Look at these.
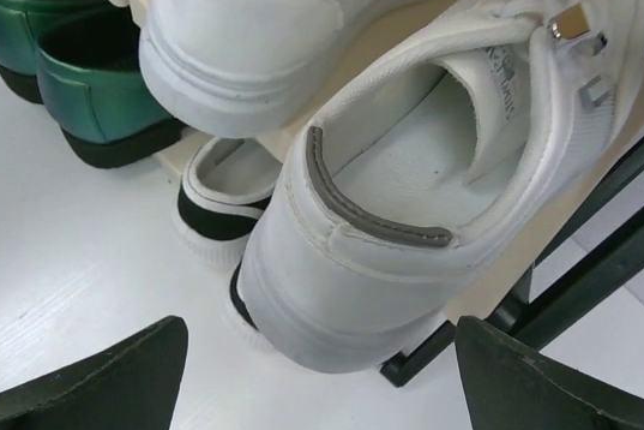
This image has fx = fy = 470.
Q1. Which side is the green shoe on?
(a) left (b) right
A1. a

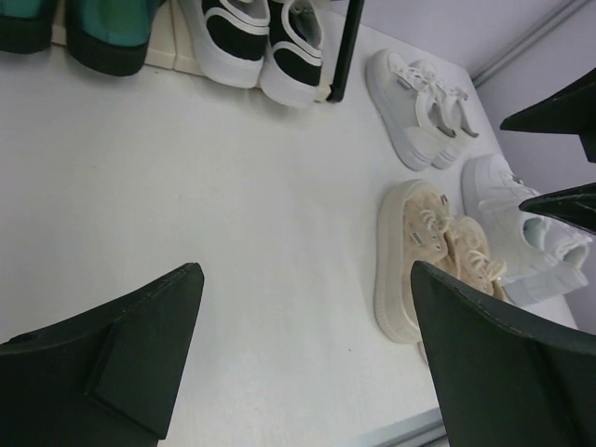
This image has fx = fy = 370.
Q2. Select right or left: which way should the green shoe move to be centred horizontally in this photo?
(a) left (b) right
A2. b

